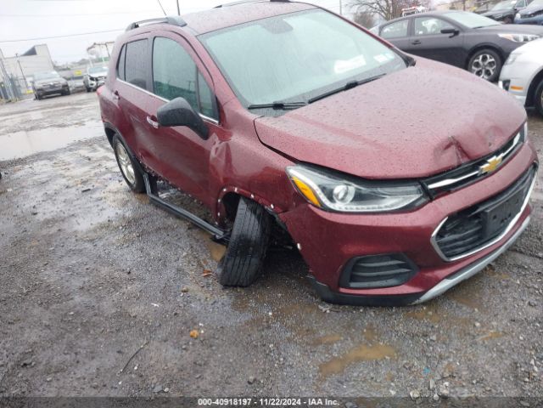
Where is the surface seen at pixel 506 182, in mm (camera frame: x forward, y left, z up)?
(2344, -1282, 118)

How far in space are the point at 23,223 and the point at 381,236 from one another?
14.4 ft

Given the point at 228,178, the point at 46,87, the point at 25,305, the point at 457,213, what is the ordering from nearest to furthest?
the point at 457,213, the point at 228,178, the point at 25,305, the point at 46,87

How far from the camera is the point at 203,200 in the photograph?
3355mm

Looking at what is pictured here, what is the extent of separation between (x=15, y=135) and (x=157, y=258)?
32.5ft

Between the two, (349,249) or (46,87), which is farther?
(46,87)

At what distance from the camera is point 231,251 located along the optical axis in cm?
285

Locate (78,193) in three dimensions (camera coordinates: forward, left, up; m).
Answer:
(5.70, 2.55, 0.14)

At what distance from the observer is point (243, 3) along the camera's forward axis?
3.78 metres

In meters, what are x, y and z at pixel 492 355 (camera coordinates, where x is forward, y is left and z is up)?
(2.20, -1.13, -0.77)

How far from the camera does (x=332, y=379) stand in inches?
87.6

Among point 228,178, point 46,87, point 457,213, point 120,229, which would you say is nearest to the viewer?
point 457,213

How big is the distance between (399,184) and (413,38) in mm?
7654

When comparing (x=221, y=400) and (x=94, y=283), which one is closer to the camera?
(x=221, y=400)

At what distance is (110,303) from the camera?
317cm

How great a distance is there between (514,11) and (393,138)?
52.6 ft

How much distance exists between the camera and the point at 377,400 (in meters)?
2.07

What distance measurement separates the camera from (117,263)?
12.3 feet

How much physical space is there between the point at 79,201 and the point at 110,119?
1.28 meters

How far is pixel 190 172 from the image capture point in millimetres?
3391

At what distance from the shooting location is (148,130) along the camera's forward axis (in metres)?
3.87

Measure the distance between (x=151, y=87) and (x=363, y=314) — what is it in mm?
2620

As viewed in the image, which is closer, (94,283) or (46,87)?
(94,283)
